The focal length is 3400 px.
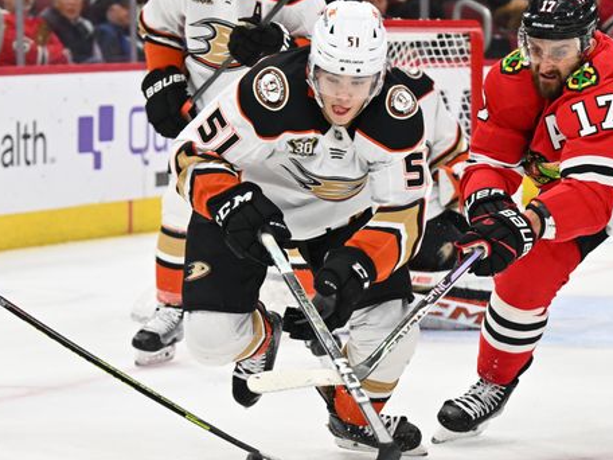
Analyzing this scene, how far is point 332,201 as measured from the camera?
23.2ft

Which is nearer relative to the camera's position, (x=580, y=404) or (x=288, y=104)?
(x=288, y=104)

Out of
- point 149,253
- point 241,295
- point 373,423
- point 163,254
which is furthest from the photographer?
point 149,253

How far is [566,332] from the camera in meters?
10.1

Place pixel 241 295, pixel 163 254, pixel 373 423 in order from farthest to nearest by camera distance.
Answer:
1. pixel 163 254
2. pixel 241 295
3. pixel 373 423

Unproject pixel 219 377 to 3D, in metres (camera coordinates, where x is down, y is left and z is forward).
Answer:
(0.38, 0.22, 8.72)

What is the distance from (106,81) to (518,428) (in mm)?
7017

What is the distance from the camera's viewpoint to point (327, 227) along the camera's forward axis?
7.17 metres

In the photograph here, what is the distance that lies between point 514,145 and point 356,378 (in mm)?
1141

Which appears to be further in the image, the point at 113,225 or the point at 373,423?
the point at 113,225

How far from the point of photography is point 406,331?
645 centimetres

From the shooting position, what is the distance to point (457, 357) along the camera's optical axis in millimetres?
9300

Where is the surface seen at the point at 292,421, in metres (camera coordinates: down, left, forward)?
(0.42, 0.03, 7.55)

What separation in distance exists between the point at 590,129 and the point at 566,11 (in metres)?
0.25

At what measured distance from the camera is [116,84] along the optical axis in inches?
567

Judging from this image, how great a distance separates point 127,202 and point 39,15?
101 cm

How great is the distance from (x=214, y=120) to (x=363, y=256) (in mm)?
582

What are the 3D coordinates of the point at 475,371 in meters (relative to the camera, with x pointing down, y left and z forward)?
(0.37, -0.44, 8.89)

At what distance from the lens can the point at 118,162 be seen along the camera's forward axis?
1456cm

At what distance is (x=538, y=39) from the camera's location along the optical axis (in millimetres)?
6829

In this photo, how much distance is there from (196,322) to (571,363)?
228 cm

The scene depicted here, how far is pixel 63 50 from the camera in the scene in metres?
14.3
